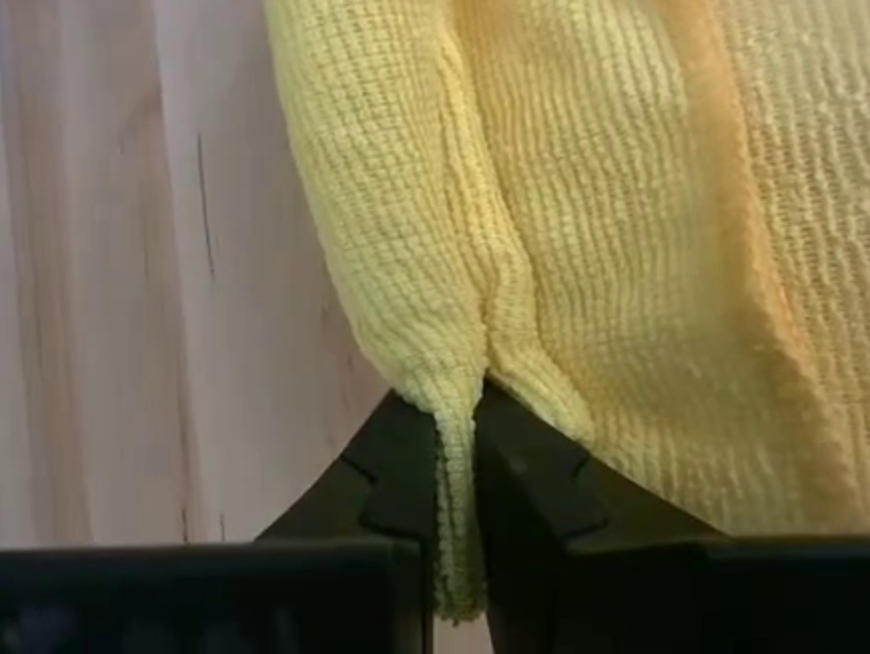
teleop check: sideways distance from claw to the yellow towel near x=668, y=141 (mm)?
right by 28

